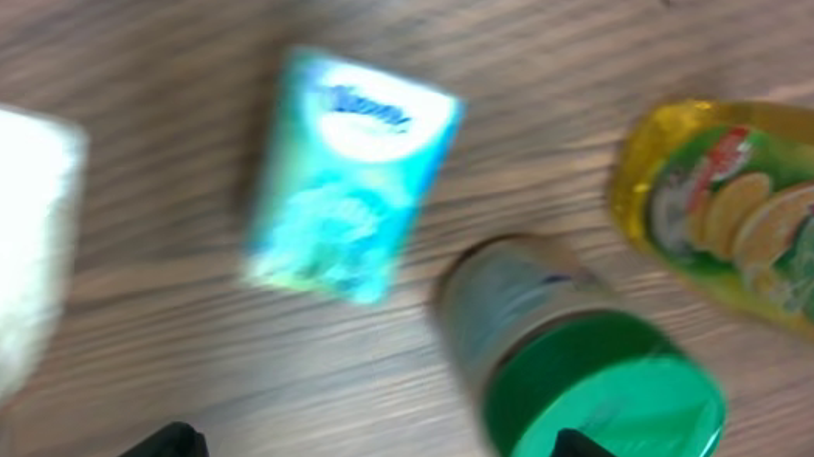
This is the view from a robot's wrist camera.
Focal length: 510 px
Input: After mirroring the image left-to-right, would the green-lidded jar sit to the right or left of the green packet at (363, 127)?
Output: left
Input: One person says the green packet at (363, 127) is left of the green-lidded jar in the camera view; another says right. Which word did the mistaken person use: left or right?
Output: right
